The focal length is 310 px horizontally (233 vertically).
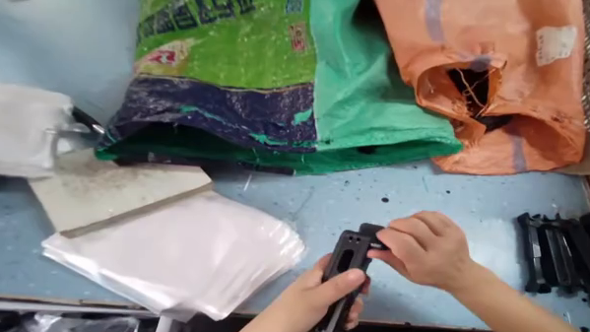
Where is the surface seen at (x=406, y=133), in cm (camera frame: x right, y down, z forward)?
(16.7, -6.4, 46.8)

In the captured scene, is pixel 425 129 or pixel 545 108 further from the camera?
pixel 545 108

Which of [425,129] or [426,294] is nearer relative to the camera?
[426,294]

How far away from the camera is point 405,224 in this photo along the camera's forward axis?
0.260 meters

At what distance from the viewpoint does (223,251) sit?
1.362ft

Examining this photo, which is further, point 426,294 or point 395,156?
point 395,156

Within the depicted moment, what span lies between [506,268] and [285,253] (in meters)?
0.344

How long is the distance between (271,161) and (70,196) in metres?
0.266

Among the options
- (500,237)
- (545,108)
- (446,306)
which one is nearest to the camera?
(446,306)

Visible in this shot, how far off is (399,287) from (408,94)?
0.436 m

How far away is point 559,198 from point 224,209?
580mm

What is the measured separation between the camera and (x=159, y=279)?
0.397 m

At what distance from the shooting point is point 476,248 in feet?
1.390

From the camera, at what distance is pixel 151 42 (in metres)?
0.679

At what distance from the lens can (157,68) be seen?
567 millimetres

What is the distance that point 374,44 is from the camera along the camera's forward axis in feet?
1.940

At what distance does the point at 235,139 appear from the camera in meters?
0.432

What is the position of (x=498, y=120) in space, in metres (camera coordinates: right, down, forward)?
(0.399, -0.121, 0.588)

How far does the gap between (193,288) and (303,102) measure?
1.220 feet

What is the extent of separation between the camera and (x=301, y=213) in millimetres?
473

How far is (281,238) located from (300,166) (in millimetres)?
158

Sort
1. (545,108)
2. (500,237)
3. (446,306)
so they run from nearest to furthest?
(446,306) < (500,237) < (545,108)

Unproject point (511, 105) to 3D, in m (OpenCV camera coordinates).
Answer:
(0.424, -0.158, 0.589)
